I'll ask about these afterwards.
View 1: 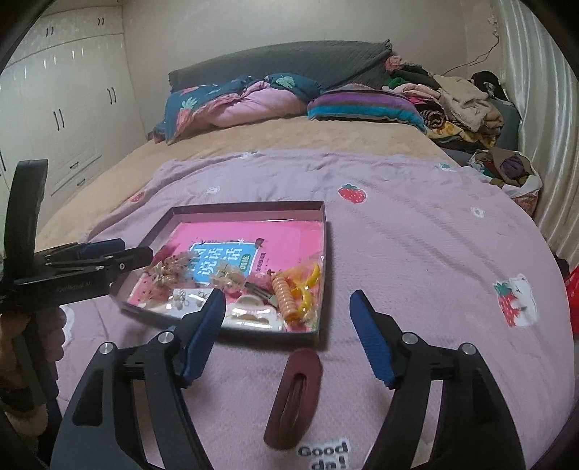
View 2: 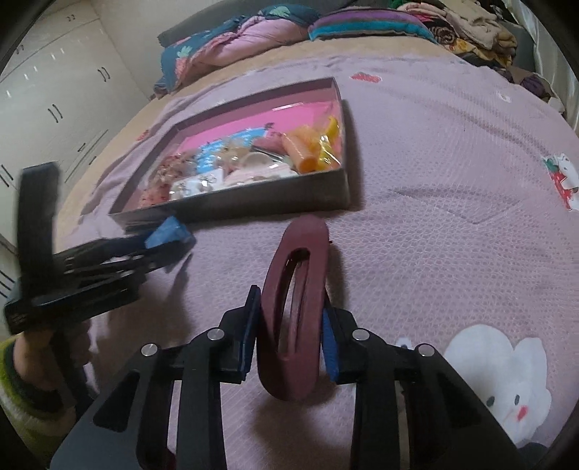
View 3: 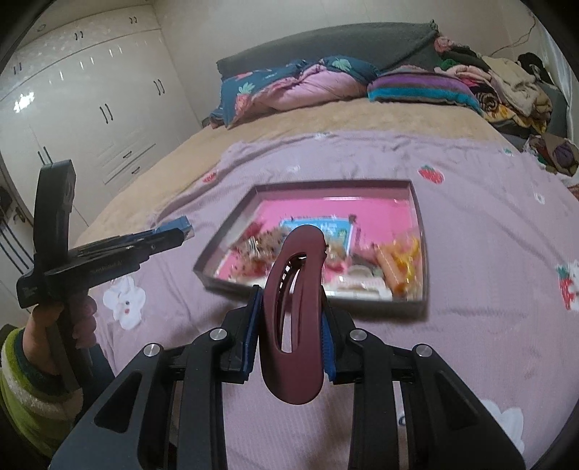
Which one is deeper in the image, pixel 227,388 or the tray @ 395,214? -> the tray @ 395,214
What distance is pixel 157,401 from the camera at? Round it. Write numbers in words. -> five centimetres
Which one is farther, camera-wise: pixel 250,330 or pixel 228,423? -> pixel 228,423
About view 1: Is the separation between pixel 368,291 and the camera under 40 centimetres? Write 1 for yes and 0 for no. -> 1
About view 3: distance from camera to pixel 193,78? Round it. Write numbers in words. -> two hundred nine centimetres
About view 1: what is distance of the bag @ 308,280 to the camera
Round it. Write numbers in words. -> twenty-five centimetres
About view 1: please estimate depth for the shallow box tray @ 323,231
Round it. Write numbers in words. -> thirty-one centimetres
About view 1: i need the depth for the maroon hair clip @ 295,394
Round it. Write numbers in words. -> seventeen centimetres
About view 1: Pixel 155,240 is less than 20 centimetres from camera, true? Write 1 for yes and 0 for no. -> 0
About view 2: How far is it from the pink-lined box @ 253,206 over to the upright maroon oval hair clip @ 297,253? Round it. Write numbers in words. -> seven centimetres
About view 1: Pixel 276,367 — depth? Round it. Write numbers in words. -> twenty centimetres
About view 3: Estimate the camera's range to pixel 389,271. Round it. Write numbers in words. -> twenty-three centimetres
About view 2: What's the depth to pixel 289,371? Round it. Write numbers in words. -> nine centimetres
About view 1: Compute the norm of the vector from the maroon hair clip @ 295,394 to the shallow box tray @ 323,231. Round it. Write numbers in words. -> twenty-two centimetres
